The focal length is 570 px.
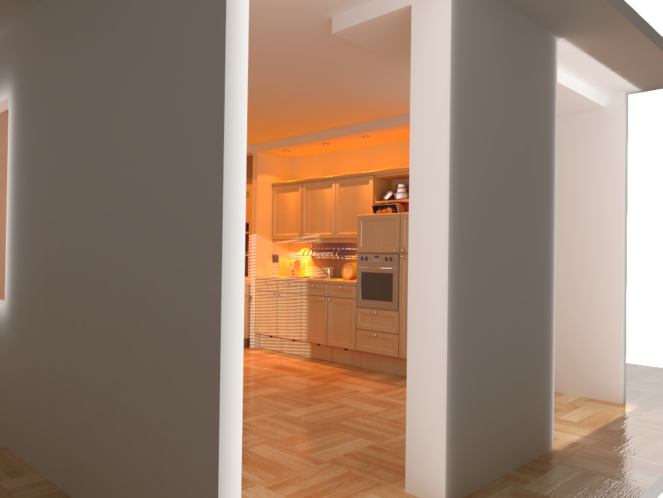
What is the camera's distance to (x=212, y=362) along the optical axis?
2.06 m

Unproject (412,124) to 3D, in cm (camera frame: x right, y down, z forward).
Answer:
(43, -66, 306)

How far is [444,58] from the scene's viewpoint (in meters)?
2.93

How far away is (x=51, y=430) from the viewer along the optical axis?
3131 millimetres

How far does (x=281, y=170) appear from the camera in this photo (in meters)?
7.94

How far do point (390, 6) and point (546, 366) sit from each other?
7.90 ft

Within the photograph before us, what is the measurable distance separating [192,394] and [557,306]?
4.17 m

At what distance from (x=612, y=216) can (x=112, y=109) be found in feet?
13.9

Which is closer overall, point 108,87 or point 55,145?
point 108,87

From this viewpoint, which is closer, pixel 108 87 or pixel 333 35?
pixel 108 87

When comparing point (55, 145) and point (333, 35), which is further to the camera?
point (333, 35)

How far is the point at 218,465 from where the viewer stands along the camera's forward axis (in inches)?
79.5

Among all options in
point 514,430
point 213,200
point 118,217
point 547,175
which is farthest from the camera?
point 547,175

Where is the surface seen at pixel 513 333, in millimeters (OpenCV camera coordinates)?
(1074, 498, 3383)

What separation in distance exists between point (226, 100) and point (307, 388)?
3.80m

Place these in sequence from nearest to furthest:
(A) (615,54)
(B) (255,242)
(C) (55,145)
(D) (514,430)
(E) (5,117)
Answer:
(C) (55,145), (D) (514,430), (A) (615,54), (E) (5,117), (B) (255,242)

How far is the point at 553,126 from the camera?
3769mm

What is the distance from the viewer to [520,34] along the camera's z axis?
343 centimetres

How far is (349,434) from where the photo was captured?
402cm

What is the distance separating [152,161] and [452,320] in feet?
5.35

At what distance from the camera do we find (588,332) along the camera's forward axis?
5.17 meters

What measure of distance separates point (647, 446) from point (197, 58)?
3.73m

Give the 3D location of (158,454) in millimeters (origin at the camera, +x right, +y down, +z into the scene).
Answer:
(-699, 830, 2318)
